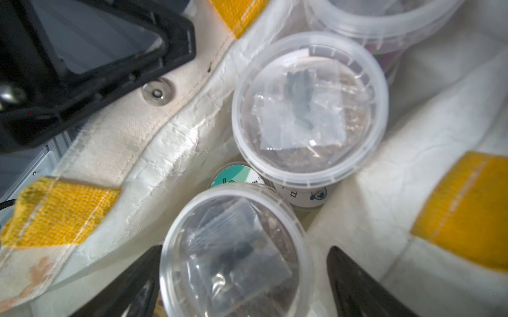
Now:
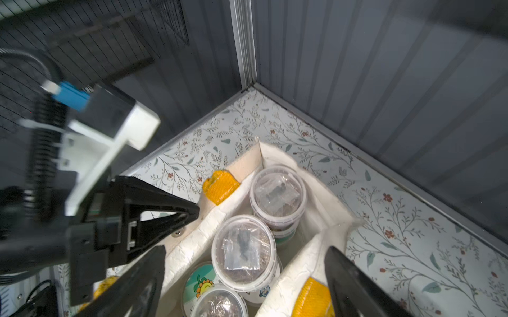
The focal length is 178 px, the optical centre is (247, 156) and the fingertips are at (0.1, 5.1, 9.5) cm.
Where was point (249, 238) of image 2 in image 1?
[312, 87]
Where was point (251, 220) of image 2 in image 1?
[314, 50]
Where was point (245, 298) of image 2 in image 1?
[291, 202]
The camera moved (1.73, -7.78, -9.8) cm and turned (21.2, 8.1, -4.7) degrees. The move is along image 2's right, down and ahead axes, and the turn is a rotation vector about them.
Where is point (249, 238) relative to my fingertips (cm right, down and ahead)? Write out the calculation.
Match in image 1: (312, 87)
Lens distortion: small, but non-square pixels can throw off triangulation
Depth ≈ 19.2 cm
Right of the camera ≈ 0.2 cm
Down from the camera ≈ 8.3 cm
From the fingertips = (right, down, depth) - fingertips = (0.2, 8.3, 19.2) - (0.1, 5.1, 9.5) = (0.1, 3.2, 9.7) cm
Between the fingers? no
